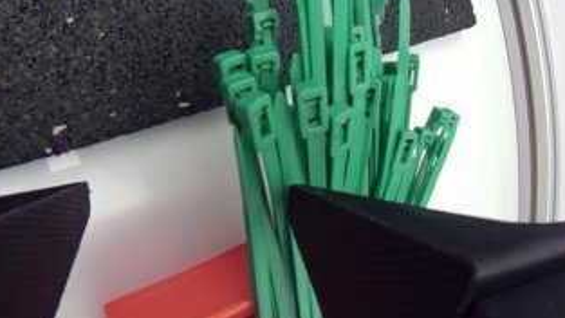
From this vantage point, how far off is pixel (334, 168)?
Options: 12.5 centimeters | 23.5 centimeters | 44.0 centimeters
12.5 centimeters
How far away does pixel (165, 188) sit from the point where this was shot?
Options: 19.3 centimeters | 10.5 centimeters
19.3 centimeters
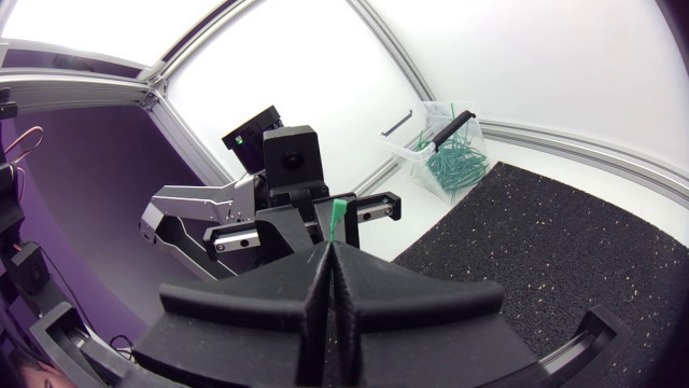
From this vantage point, how far off is pixel (242, 120)?
Options: 111.9 centimeters | 73.2 centimeters
73.2 centimeters
How far away does pixel (237, 125) sit from the point where this was shot?
Options: 73.3 centimeters | 144.9 centimeters | 286.5 centimeters
73.3 centimeters
